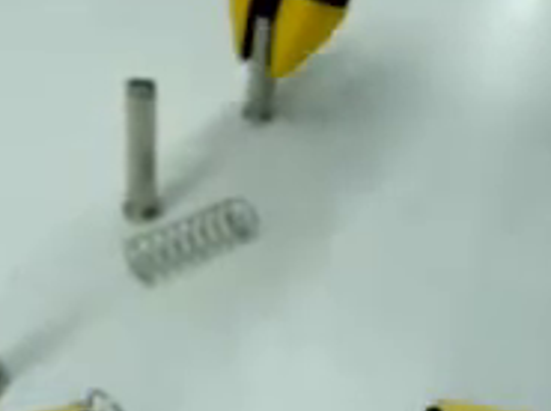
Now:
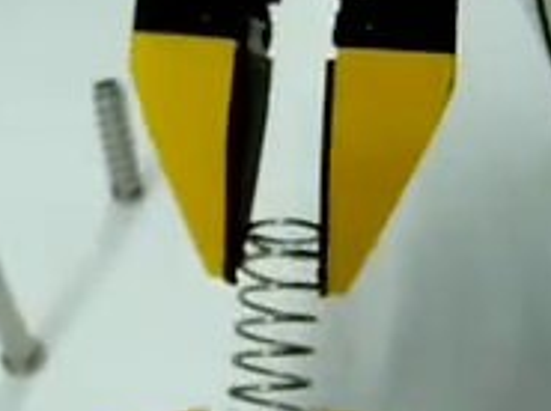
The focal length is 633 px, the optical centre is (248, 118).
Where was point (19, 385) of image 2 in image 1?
[139, 233]
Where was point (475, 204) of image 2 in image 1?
[550, 202]
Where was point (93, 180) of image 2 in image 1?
[232, 104]
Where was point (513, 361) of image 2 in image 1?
out of view
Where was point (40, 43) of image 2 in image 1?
out of view
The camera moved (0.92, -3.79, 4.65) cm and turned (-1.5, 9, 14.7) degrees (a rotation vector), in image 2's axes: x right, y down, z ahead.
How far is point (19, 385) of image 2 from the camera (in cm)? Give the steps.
Match in image 1: (139, 233)
Lens distortion: too large to triangulate
Depth by eye ≈ 19.4 cm
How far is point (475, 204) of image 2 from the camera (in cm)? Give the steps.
Match in image 1: (550, 202)
Lens distortion: too large to triangulate
Depth by eye ≈ 26.8 cm
